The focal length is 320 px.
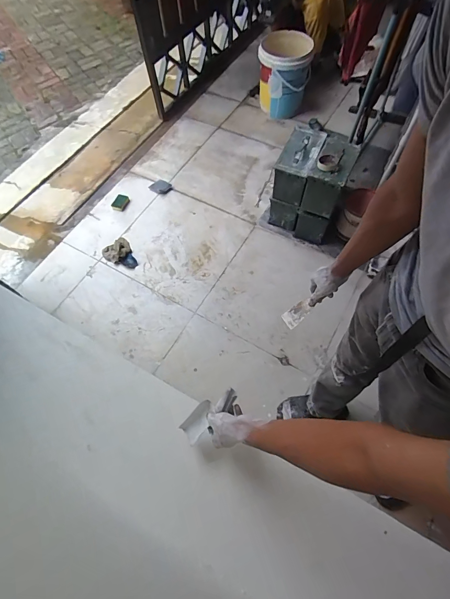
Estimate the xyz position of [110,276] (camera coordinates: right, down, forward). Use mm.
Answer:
(-603, -120, 1675)

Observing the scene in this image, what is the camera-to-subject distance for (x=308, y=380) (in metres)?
1.367

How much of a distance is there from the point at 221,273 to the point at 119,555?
1221 millimetres

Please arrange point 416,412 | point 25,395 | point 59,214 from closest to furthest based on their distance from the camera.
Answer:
point 416,412, point 25,395, point 59,214

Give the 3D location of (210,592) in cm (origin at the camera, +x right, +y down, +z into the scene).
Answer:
(-2.8, 56.7, 61.5)

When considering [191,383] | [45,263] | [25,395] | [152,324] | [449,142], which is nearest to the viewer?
[449,142]

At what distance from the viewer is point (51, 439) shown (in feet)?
2.443

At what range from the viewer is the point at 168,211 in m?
1.870

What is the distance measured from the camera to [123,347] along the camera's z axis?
146.5 centimetres

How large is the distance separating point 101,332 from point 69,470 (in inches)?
34.21

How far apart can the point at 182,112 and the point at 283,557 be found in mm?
2598

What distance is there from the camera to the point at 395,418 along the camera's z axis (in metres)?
0.684

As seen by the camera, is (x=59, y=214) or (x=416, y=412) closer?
(x=416, y=412)

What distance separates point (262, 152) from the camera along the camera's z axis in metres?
2.116

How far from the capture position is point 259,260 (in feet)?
5.531

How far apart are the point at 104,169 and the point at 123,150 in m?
0.212

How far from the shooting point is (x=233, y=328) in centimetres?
150.6

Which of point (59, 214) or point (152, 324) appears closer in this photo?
point (152, 324)

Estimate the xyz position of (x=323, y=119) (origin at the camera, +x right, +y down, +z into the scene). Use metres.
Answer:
(0.721, -1.313, 2.329)

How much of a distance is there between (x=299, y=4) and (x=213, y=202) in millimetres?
1483

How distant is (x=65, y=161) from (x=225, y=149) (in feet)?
3.826

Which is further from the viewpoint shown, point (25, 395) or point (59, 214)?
point (59, 214)

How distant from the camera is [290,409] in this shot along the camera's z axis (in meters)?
1.285
